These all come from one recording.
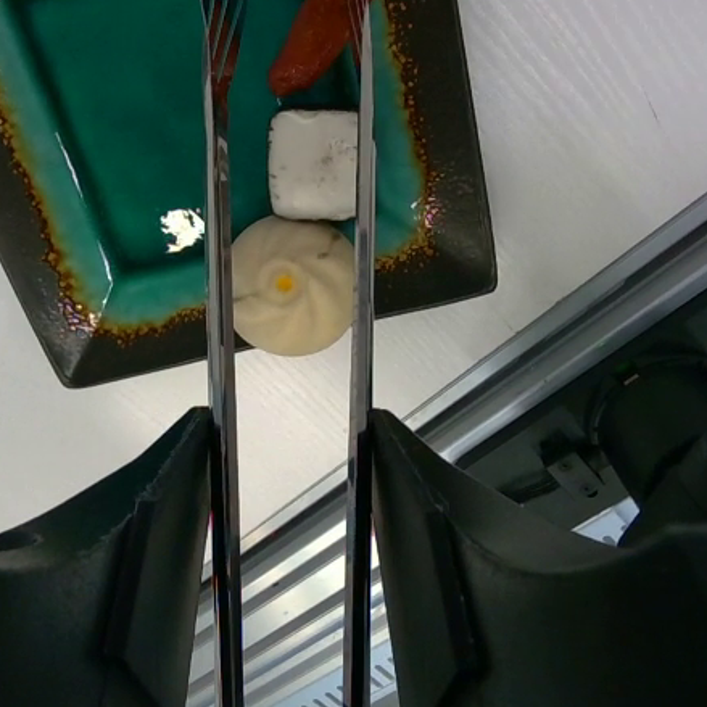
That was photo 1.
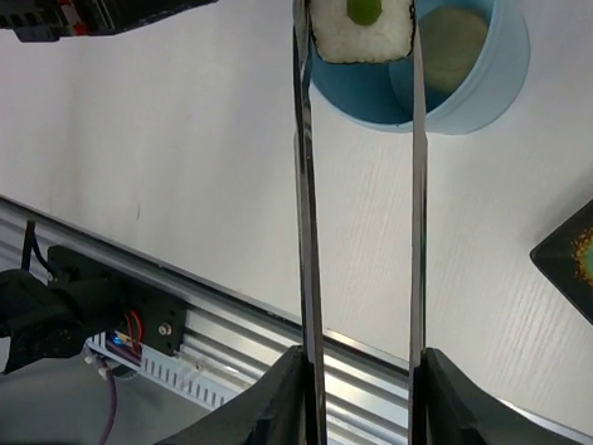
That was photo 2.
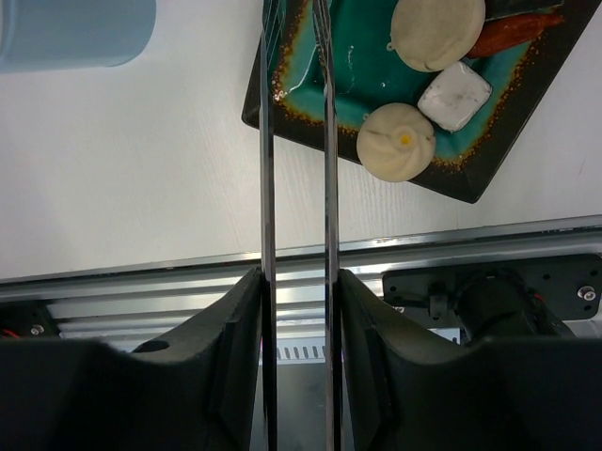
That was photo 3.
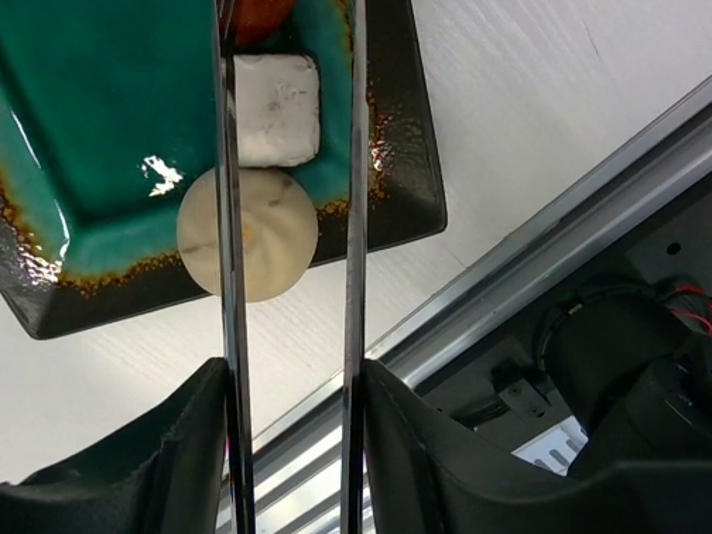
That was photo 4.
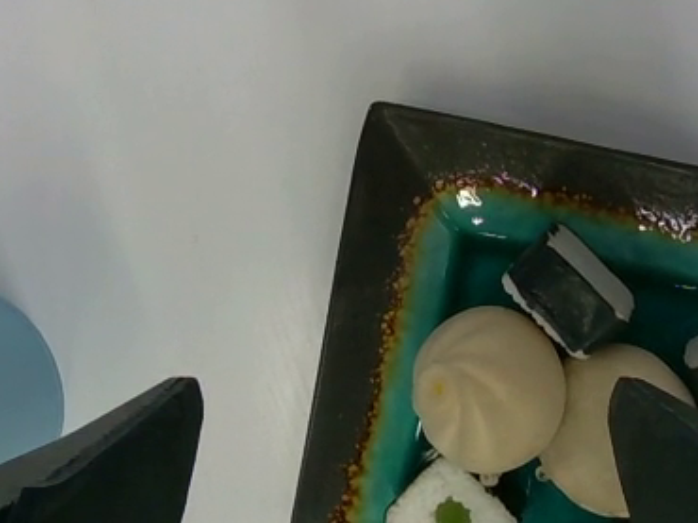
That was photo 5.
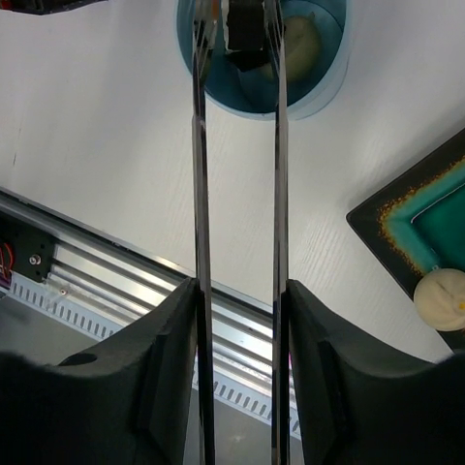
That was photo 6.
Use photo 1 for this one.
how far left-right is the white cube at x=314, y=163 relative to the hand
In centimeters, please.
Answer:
right by 0.9 centimetres
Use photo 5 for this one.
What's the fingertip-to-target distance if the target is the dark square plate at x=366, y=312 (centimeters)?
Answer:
~14.0 centimetres
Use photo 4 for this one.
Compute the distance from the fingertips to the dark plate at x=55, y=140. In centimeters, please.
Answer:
~16.3 centimetres
